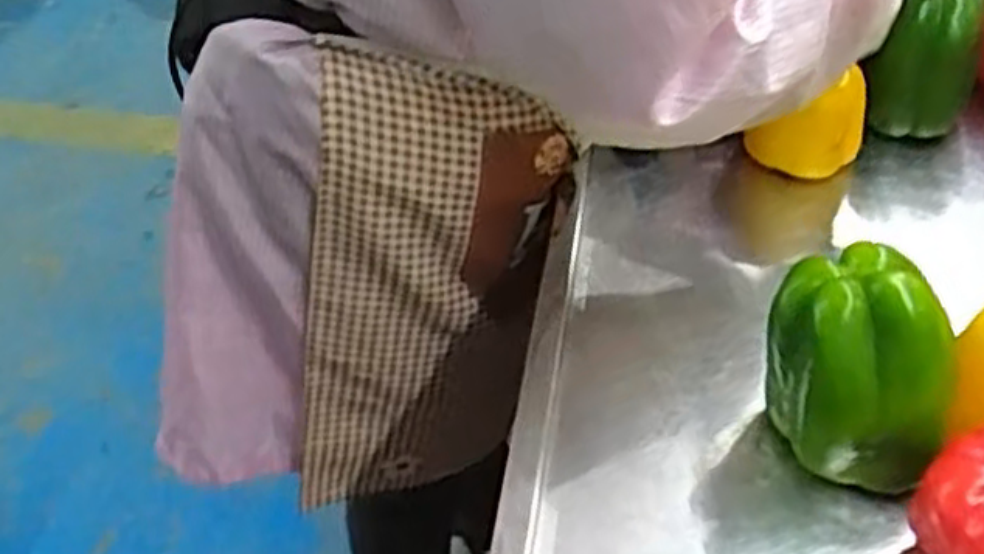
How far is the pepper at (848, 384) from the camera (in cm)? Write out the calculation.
Opposite edges: (860, 240), (860, 490)
Physical size ≈ 13.4 cm
Apparent size = 490 - 240 = 250 px
Focal length ≈ 1050 px
Depth = focal length * physical size / apparent size = 1050 * 13.4 / 250 = 56.3 cm
